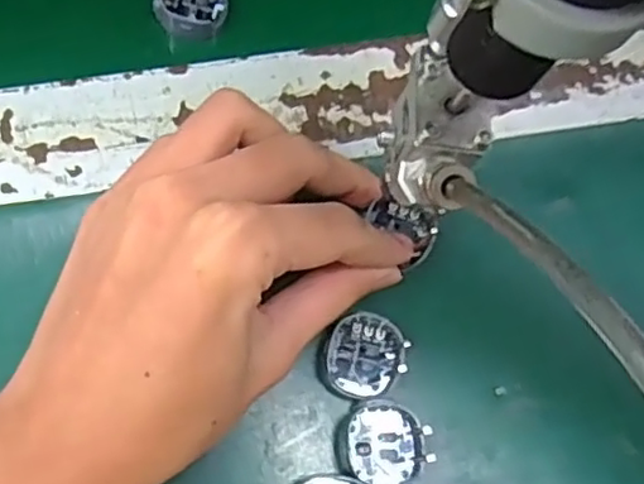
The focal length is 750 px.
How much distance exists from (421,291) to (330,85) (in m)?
0.087

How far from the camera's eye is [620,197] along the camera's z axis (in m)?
0.302

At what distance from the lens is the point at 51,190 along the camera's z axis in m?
0.262

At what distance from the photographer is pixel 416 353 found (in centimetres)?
26.9

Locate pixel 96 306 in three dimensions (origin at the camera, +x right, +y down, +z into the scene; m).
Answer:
(-0.063, 0.018, 0.202)

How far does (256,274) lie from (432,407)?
96 mm

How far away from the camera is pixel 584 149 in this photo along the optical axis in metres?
0.306

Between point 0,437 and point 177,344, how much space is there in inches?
2.31

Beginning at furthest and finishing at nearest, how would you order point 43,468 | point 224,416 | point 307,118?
1. point 307,118
2. point 224,416
3. point 43,468

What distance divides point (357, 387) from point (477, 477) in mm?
50

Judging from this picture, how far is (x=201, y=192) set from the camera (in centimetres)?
20.8

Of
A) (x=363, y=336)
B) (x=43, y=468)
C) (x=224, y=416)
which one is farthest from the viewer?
(x=363, y=336)

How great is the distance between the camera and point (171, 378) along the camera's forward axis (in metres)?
0.196

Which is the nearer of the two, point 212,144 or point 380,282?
point 212,144

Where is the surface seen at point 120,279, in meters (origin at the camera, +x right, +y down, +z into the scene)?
(-0.055, 0.010, 0.201)

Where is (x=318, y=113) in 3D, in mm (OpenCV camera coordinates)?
(-2, -49, 293)

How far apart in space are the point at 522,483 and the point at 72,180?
18.6 centimetres

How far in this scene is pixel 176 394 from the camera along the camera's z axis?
19.8 centimetres

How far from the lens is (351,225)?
0.230 meters

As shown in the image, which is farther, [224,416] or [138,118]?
[138,118]

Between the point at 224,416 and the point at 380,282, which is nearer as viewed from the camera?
the point at 224,416

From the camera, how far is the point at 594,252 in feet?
0.986

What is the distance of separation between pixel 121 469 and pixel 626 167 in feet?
0.700
